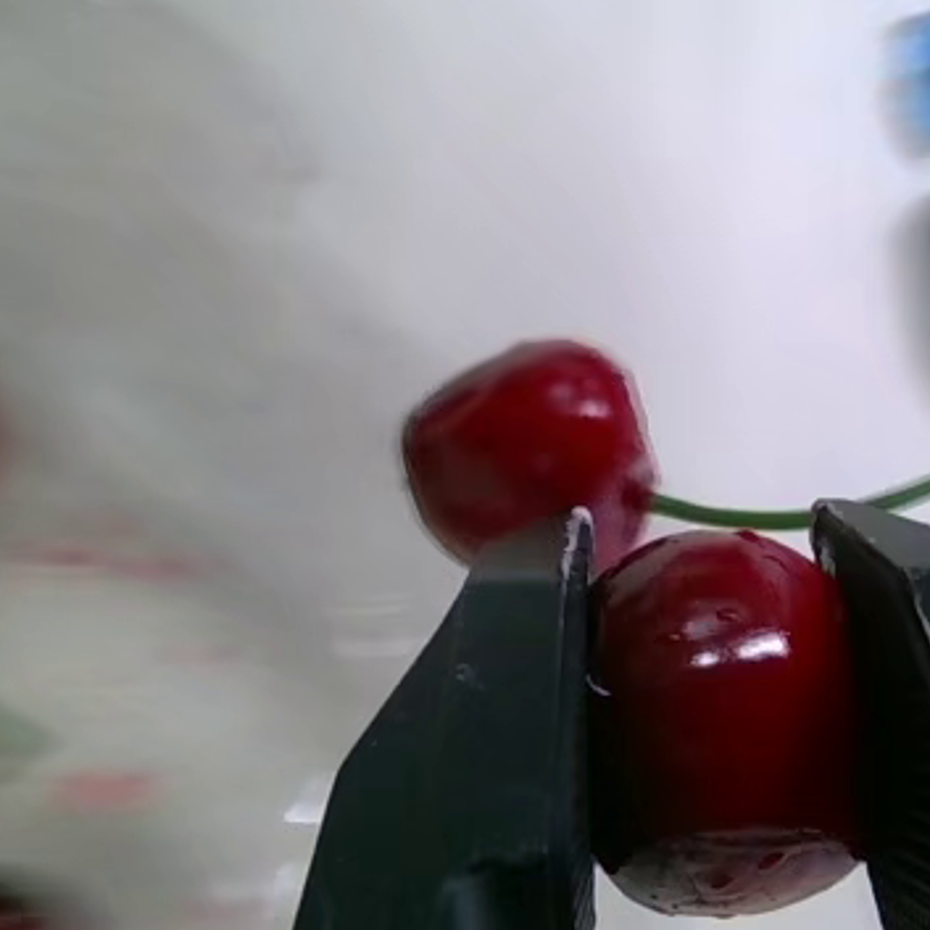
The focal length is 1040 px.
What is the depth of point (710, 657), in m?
0.077
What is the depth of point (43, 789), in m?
0.158
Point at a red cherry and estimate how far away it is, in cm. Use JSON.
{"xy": [720, 670], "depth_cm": 7.6}
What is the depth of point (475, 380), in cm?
10.7
